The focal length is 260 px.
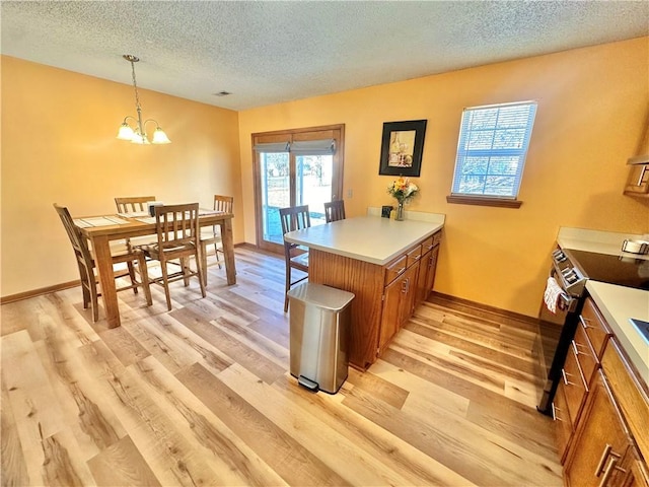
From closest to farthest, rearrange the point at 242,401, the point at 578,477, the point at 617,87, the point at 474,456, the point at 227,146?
the point at 578,477 < the point at 474,456 < the point at 242,401 < the point at 617,87 < the point at 227,146

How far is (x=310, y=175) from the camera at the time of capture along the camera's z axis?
3.85 metres

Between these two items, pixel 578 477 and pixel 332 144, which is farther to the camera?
pixel 332 144

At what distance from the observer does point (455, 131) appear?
254cm

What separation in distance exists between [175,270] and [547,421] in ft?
13.3

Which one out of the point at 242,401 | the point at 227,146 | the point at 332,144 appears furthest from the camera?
the point at 227,146

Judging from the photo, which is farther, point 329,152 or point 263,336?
point 329,152

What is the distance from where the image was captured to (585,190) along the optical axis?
211 centimetres

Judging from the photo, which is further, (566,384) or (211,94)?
(211,94)

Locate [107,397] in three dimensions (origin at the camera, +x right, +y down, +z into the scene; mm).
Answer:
(-1339, 950, 1614)

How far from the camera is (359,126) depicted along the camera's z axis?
3.14 m

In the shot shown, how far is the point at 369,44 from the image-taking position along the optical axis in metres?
2.02

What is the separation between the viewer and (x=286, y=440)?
4.55ft

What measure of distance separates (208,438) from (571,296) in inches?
80.0

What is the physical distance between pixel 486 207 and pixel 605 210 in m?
0.81

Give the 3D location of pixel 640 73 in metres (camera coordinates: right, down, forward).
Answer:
(2.21, -1.19, 1.83)

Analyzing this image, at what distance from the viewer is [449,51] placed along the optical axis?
6.85 feet

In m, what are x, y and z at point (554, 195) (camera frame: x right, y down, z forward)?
(1.96, -0.41, 2.22)

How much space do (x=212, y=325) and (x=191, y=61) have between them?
2.44 metres

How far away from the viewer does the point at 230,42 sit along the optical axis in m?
2.04

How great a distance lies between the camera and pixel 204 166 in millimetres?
4059

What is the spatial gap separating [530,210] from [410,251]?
1.27m

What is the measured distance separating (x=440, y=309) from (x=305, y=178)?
2.54 metres
